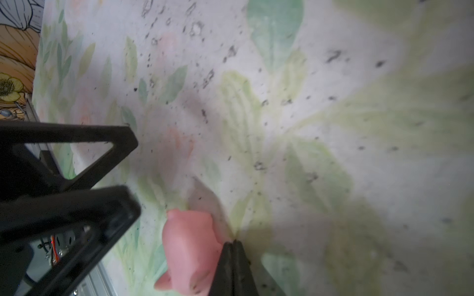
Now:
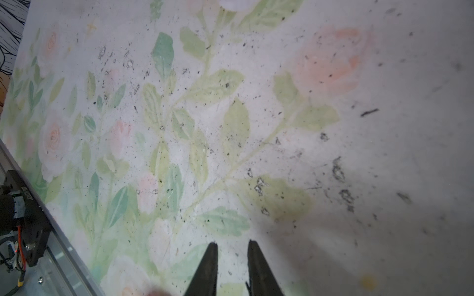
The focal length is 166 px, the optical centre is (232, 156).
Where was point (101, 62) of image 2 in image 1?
[145, 22]
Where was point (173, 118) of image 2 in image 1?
[288, 156]
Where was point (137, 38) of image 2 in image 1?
out of view
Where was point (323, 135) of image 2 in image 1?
out of view
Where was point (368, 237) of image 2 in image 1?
out of view
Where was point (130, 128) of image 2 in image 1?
[194, 146]
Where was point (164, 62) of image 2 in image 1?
[276, 31]
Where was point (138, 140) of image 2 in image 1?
[207, 172]
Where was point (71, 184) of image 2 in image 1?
hidden
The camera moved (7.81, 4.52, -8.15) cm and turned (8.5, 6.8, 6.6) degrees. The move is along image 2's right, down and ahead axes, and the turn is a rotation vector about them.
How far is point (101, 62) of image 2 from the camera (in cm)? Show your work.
Match in image 1: (145, 22)
Lens distortion: small, but non-square pixels can throw off triangulation
Estimated depth ~ 23.1 cm
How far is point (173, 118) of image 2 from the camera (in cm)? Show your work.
Match in image 1: (288, 156)
Lens distortion: small
Corrected for the turn = (288, 156) rotated by (-8.5, -6.8, -6.6) degrees = (268, 175)
Parallax in x = 268 - 173 = 95 px
Pixels from centre = 268 - 232 = 36 px
Depth = (focal length * move right - pixels from centre * move ahead) / parallax = (166 * 7.81 - 36 * (-8.15)) / 95 = (1296.46 - (-293.4)) / 95 = 1589.86 / 95 = 16.7 cm
